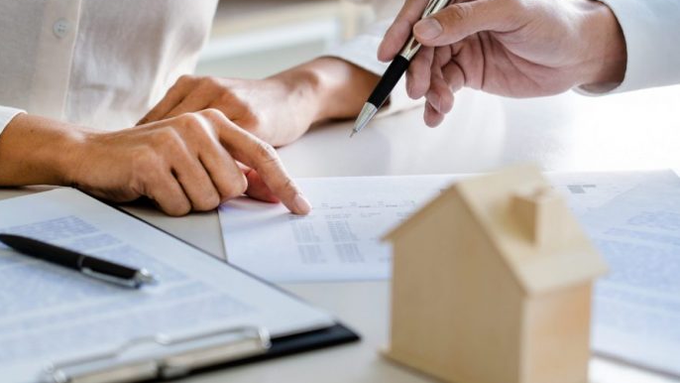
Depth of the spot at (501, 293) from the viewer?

69.9 centimetres

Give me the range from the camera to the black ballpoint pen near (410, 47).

104.9 centimetres

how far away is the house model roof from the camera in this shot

70.5 centimetres

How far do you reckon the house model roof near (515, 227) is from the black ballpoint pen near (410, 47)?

36.1 centimetres

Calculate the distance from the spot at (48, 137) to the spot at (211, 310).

25.9 centimetres

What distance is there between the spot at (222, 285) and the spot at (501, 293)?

16.1 centimetres

